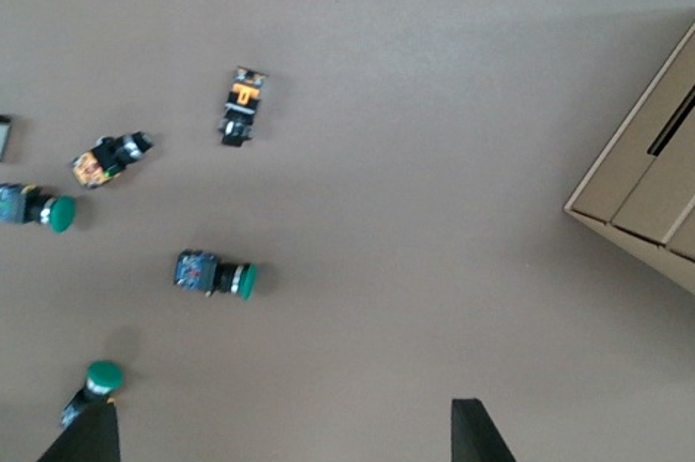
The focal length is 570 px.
> Would the gripper have to move left or right to meet the green-capped push buttons at (x=214, y=275)?
Left
> Given the gripper's current pointing direction, how far ahead of the fingertips is the green-capped push buttons at (x=214, y=275)?
Around 40.4 cm
